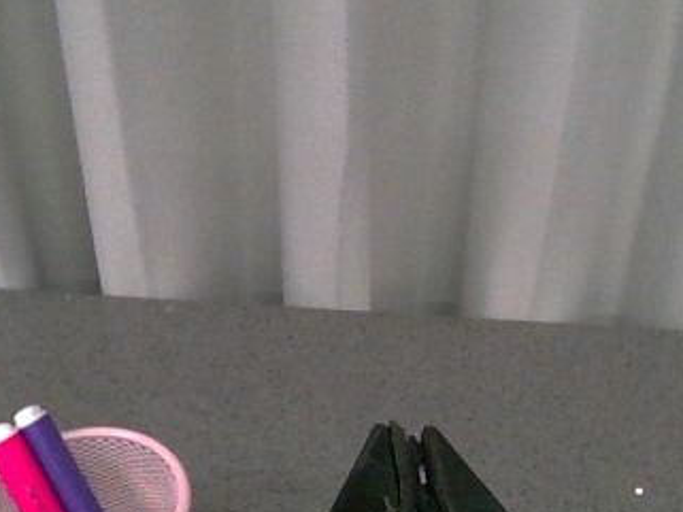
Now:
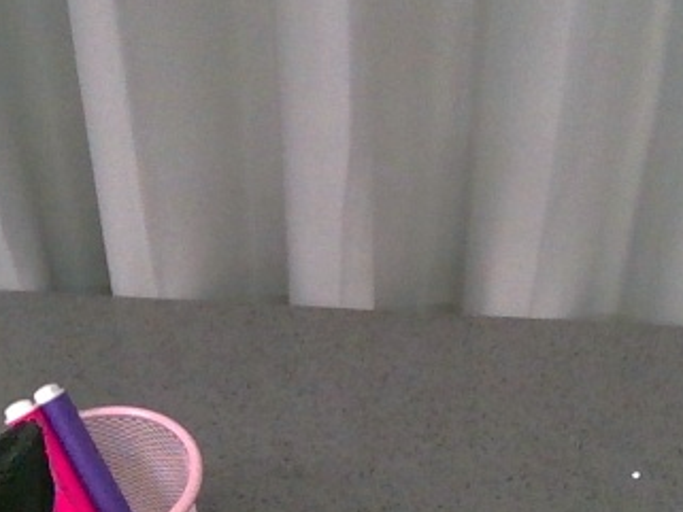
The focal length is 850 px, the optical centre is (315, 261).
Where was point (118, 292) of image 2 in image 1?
[107, 290]
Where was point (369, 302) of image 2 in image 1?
[365, 303]
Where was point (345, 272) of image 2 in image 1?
[342, 272]
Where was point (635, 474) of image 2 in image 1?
[638, 490]
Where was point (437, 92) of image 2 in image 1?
[437, 88]
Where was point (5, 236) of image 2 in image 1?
out of view
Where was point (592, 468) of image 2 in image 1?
[594, 483]
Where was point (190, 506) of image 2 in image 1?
out of view
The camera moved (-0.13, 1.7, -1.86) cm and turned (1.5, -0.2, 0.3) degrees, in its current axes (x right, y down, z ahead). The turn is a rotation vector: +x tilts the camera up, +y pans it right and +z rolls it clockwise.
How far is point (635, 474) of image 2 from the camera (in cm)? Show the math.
In image 1: (638, 490)
Lens distortion: small
Corrected for the turn = (638, 490) rotated by (-1.5, 0.2, -0.3) degrees = (645, 513)
Disparity in y = 513 - 474 = 39 px
Pixels from centre = 513 - 261 = 252 px
Depth = (focal length · move down - pixels from centre · move ahead) / disparity = (850 · 1.7 - 252 · (-1.86)) / 39 = (1445 - (-468.72)) / 39 = 1913.72 / 39 = 49.1 cm
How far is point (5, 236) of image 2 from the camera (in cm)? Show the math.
In image 1: out of view, so can't triangulate
Depth ≈ 65.5 cm
